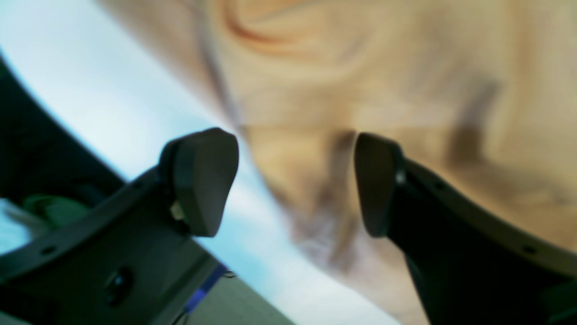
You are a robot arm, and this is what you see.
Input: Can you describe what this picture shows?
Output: A blurry close-up shows two black gripper fingers at a piece of crumpled tan cloth, with a white surface beneath it and a dark area to the left.
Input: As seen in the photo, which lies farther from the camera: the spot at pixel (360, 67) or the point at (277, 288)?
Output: The point at (277, 288)
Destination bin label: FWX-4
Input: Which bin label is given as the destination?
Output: The destination bin label is FWX-4.
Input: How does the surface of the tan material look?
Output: Wrinkled and creased
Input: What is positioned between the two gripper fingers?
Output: A fold of tan fabric
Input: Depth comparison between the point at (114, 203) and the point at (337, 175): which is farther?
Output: The point at (337, 175)
